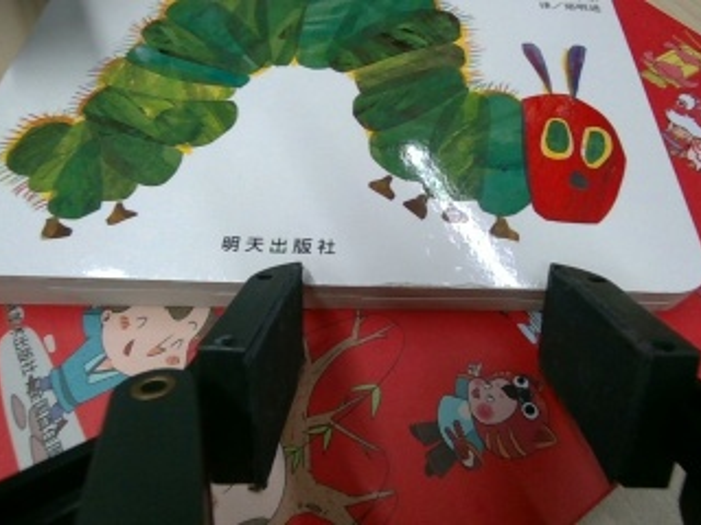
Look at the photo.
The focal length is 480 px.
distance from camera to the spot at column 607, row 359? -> 6.7 cm
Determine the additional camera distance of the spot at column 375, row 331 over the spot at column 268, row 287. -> 3.1 cm
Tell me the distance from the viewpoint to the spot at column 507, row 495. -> 9.2 cm
